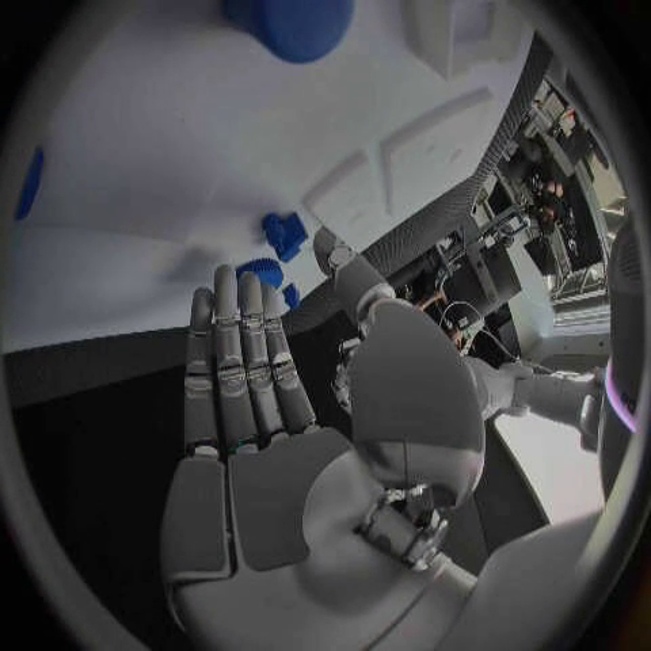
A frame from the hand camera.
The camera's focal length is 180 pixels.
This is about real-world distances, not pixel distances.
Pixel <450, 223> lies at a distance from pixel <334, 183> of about 17.0 inches.
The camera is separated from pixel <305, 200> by 4.7 inches.
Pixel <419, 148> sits 4.0 inches from the camera.
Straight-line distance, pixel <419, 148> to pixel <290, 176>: 3.9 inches.
